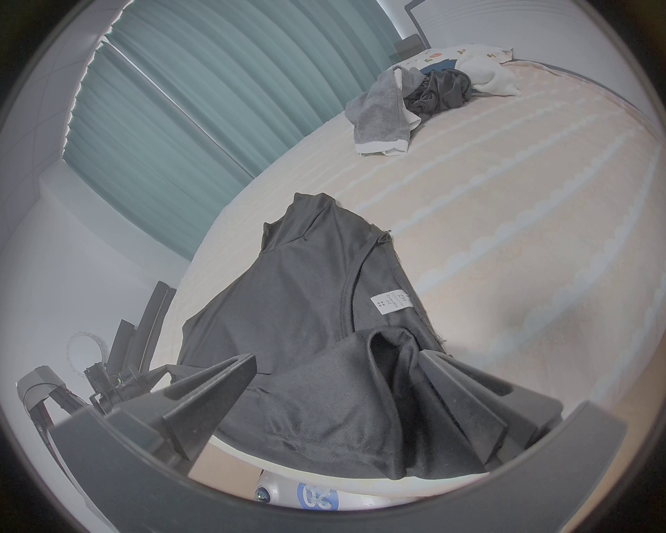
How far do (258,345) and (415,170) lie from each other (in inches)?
13.10

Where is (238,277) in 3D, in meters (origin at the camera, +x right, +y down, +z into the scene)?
(-0.207, 0.024, 0.369)

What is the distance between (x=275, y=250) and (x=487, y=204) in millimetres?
327

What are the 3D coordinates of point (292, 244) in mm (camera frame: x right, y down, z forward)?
(-67, -37, 298)

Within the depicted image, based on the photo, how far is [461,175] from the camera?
0.595 feet

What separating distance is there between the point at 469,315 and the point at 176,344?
2.464 ft

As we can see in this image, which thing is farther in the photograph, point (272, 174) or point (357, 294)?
point (272, 174)

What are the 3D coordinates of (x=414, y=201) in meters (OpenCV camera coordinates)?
(0.102, -0.080, 0.205)

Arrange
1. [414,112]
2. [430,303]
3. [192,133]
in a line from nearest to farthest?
[430,303] → [414,112] → [192,133]

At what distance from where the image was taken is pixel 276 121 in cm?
115.4

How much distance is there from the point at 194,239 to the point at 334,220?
2459 mm

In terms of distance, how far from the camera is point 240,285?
34.5 cm

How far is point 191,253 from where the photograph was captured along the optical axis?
6.889ft

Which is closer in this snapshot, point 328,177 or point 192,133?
point 328,177

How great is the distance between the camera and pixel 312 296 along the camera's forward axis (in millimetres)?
213

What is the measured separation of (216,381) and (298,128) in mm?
1665

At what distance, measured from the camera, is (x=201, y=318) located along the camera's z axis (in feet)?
1.26

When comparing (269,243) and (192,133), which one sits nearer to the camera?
(269,243)

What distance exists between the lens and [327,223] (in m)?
0.27

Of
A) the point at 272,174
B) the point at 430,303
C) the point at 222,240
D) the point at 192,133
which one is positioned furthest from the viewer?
the point at 192,133

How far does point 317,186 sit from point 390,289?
12.71 inches

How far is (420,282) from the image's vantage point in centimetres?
15.2

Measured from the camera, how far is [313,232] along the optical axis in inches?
11.15
